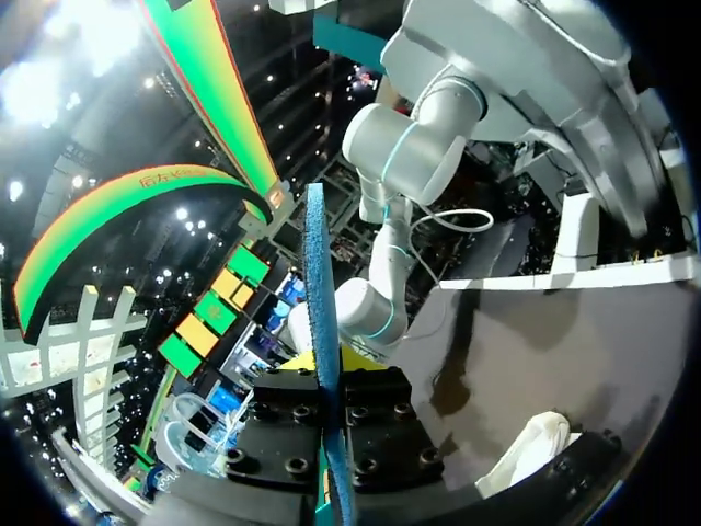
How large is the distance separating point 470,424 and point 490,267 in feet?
5.982

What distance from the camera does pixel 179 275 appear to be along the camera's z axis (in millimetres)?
5548

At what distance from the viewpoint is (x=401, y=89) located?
43.2cm

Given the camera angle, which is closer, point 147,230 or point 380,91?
point 147,230

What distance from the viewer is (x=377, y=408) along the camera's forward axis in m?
0.072

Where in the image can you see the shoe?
[531,449]

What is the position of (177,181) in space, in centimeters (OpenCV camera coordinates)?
(-309.2, -152.0, 334.9)

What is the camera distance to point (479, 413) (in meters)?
0.352

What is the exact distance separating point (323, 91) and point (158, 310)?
8.245 m

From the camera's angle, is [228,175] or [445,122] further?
[228,175]

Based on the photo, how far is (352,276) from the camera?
7.734ft

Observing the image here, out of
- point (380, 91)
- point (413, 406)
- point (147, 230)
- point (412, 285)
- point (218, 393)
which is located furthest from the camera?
point (380, 91)

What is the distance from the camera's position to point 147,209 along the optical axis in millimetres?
3165

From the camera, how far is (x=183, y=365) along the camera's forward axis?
5.398m

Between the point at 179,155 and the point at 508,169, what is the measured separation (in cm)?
572.0

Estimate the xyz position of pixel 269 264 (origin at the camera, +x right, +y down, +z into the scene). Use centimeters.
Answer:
(-218.6, 6.6, 673.1)

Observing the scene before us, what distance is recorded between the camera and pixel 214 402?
16.193 feet

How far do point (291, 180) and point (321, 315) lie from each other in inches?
294.18

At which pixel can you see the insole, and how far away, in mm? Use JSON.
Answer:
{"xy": [315, 308], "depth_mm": 83}
